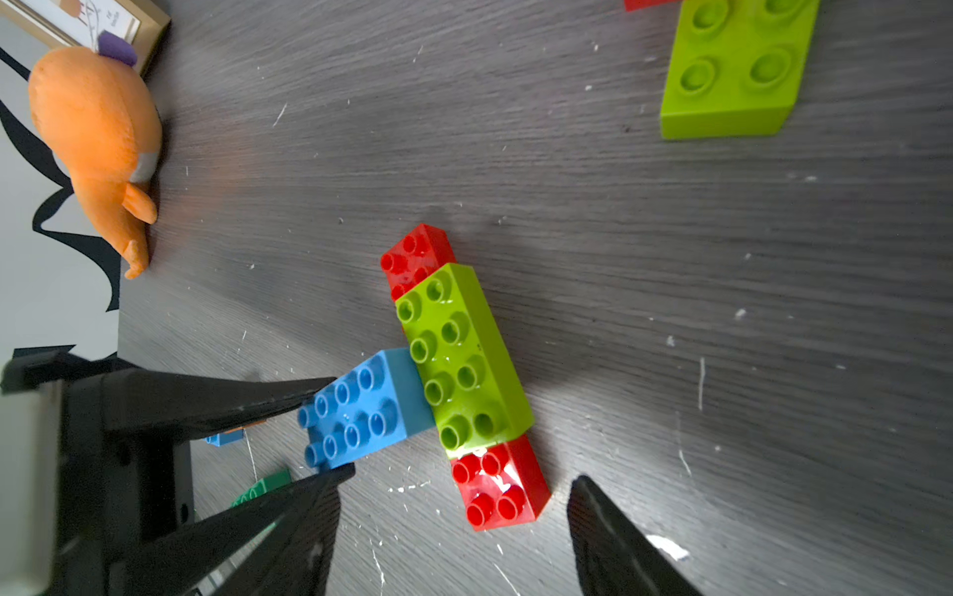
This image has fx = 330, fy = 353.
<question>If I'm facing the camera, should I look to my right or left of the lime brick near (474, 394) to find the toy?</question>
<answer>Left.</answer>
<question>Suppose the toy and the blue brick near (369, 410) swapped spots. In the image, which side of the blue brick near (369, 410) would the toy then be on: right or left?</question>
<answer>Left.</answer>
